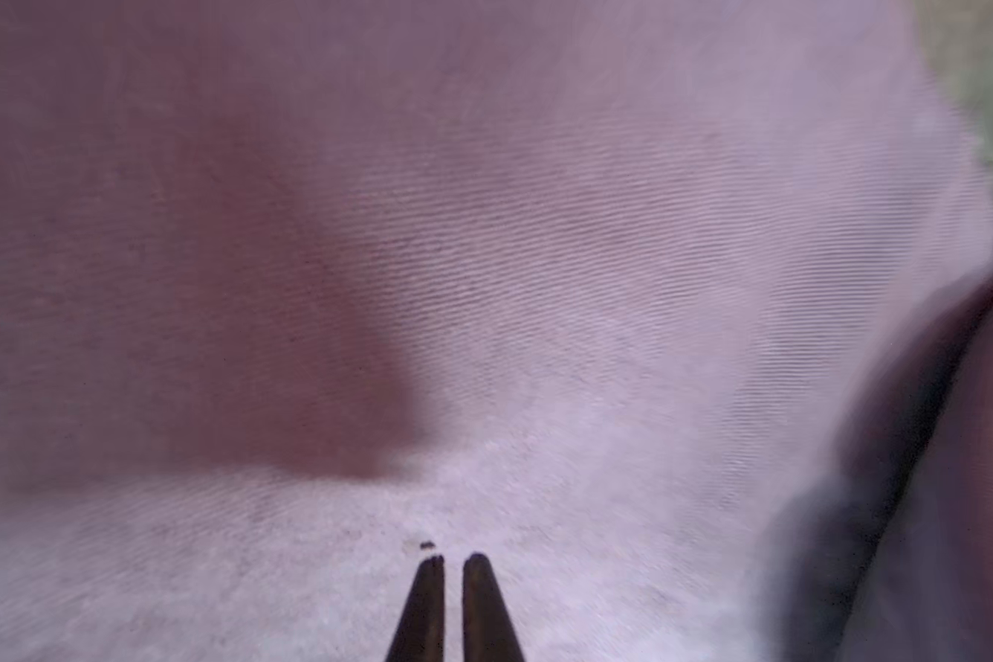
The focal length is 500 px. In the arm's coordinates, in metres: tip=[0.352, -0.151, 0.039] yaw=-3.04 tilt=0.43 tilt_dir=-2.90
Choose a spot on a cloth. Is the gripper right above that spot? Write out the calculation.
Cloth: pixel (319, 216)
Spot straight below the gripper: (403, 489)
Offset right in the picture ~ -0.013 m
Offset up in the picture ~ 0.062 m
Picture right, in the arm's axes = (cos(yaw), sin(yaw)) = (cos(-3.04), sin(-3.04)) = (-0.995, -0.101)
Picture up, in the arm's axes = (-sin(yaw), cos(yaw)) = (0.101, -0.995)
Move = offset right * picture right + offset up * picture up = -0.013 * (-0.995, -0.101) + 0.062 * (0.101, -0.995) = (0.019, -0.060) m
Goal = tip + move = (0.352, -0.151) + (0.019, -0.060) = (0.371, -0.211) m
Length of the move = sqrt(0.019**2 + (-0.060)**2) = 0.063 m
Lined up (within 0.02 m)? 0.063 >= 0.02, so no
